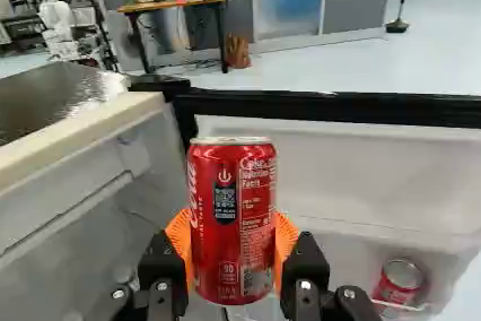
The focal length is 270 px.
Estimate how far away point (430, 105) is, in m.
0.306
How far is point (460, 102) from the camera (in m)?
0.296
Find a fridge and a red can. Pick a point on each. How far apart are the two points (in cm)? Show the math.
Fridge: pixel (57, 158), depth ~ 30.9 cm
Red can: pixel (232, 260), depth ~ 16.4 cm
Difference in the image plane ~ 21.5 cm
Depth difference = 30.9 - 16.4 = 14.5 cm
Straight-line distance = sqrt(difference in the image plane**2 + depth difference**2) = sqrt(21.5**2 + 14.5**2) = 25.9 cm
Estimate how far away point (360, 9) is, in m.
3.492
